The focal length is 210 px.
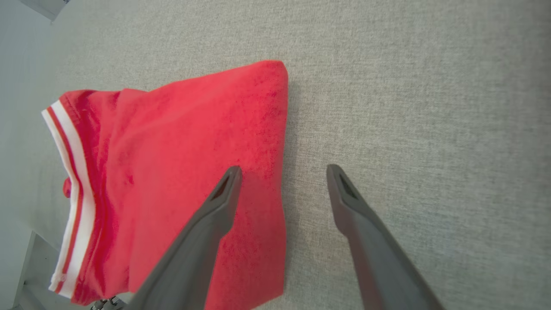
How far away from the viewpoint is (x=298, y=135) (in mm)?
145

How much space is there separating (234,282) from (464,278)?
0.116 m

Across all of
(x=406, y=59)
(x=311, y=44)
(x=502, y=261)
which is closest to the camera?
(x=502, y=261)

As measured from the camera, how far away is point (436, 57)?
0.407ft

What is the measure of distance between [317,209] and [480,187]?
86mm

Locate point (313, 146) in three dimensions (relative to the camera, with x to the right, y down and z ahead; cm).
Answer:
(2.5, -0.6, 14.0)

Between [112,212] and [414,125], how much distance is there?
220 mm

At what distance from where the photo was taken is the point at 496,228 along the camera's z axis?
0.330 feet

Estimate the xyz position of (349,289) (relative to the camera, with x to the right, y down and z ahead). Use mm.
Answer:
(42, 77, 121)

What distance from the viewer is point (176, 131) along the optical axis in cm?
12.8

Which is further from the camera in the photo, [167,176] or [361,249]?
[167,176]

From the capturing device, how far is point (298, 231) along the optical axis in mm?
136

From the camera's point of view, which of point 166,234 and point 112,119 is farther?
point 112,119

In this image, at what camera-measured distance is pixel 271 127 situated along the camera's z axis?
0.120 metres

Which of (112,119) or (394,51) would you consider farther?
(112,119)

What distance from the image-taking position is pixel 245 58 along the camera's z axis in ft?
0.566

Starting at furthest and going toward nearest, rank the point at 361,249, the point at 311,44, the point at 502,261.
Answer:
the point at 311,44 → the point at 502,261 → the point at 361,249

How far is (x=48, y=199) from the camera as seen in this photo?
0.267 metres

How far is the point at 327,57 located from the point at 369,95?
0.041 m

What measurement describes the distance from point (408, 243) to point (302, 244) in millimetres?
59

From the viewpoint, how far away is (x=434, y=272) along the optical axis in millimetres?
107

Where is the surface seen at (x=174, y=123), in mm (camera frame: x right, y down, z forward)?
(-62, -19, 129)
